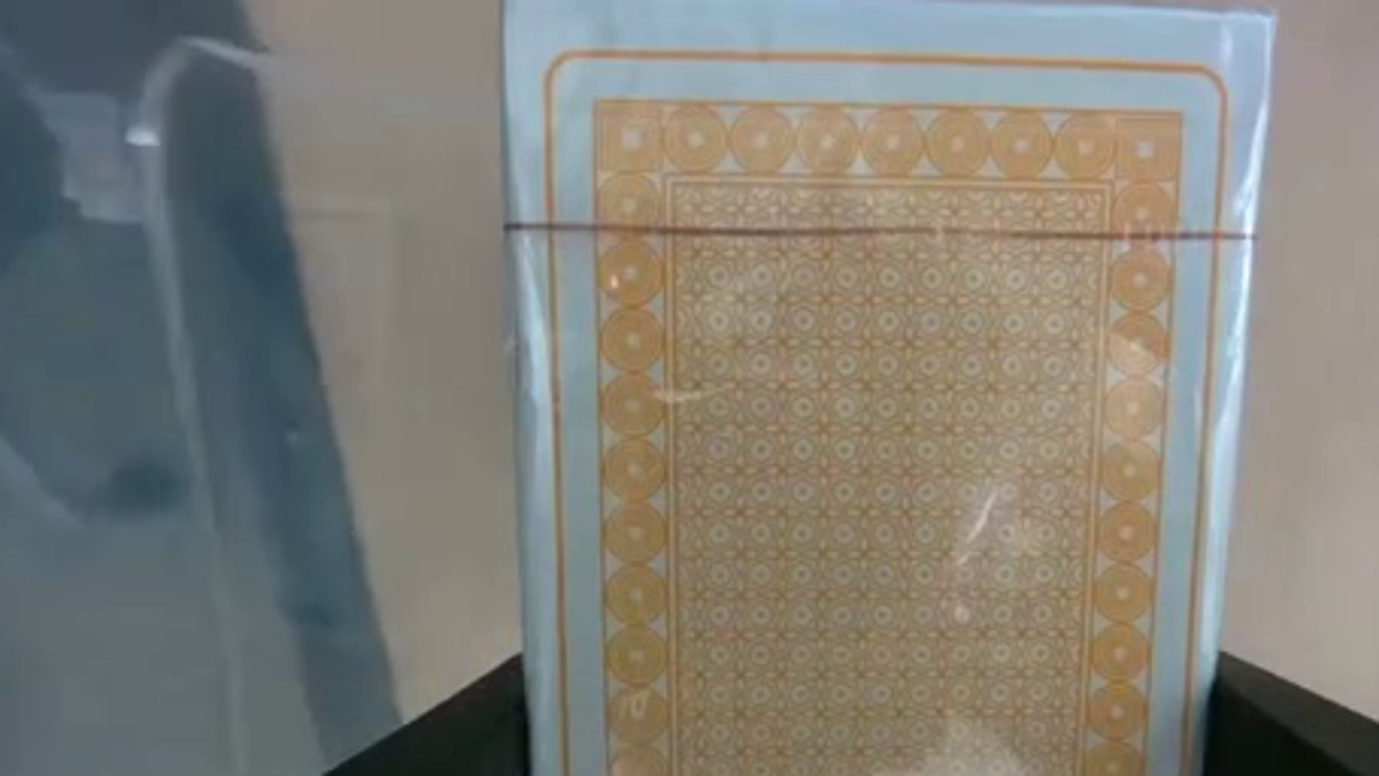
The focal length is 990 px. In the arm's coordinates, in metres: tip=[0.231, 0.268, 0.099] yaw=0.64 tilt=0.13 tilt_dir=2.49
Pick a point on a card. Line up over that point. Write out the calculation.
Card: pixel (883, 513)
Going straight down, the gripper lands at: (880, 702)
Offset right in the image ≈ -0.001 m
Offset up in the image ≈ 0.025 m
Image right, in the arm's axes = (cos(yaw), sin(yaw)) = (cos(0.64), sin(0.64)) = (0.802, 0.597)
Image up, in the arm's axes = (-sin(yaw), cos(yaw)) = (-0.597, 0.802)
Move = offset right × image right + offset up × image up = -0.001 × (0.802, 0.597) + 0.025 × (-0.597, 0.802) = (-0.016, 0.019) m
Goal = tip + move = (0.231, 0.268) + (-0.016, 0.019) = (0.215, 0.287) m
Distance to move = √((-0.016)² + 0.019²) = 0.025 m
Lined up to begin with (within 0.02 m)? 0.025 ≥ 0.02, so no
